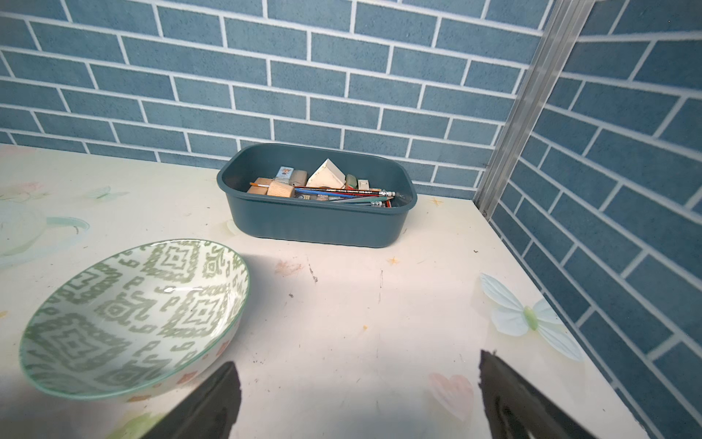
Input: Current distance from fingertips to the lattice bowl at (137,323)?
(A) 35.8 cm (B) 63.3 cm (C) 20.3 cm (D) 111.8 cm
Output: C
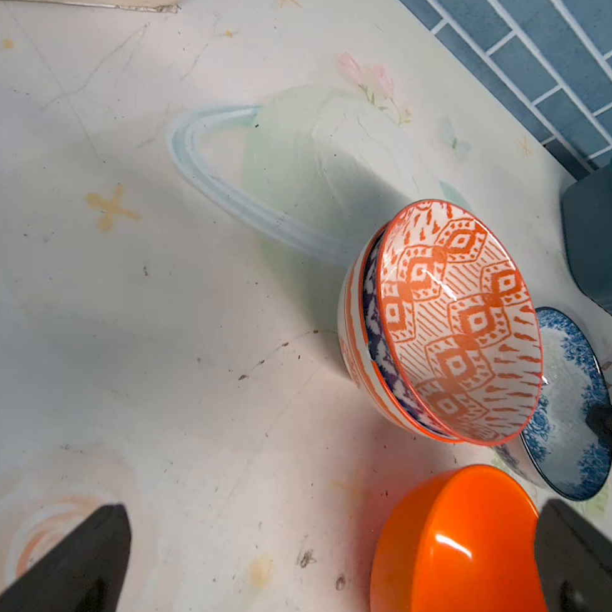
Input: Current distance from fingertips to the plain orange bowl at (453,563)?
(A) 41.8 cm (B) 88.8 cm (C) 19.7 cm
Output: C
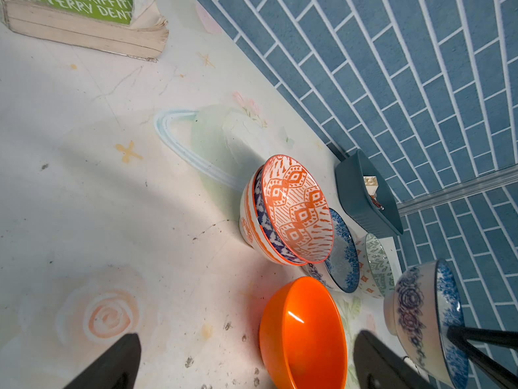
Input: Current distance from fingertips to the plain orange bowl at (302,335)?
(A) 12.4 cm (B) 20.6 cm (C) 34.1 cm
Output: B
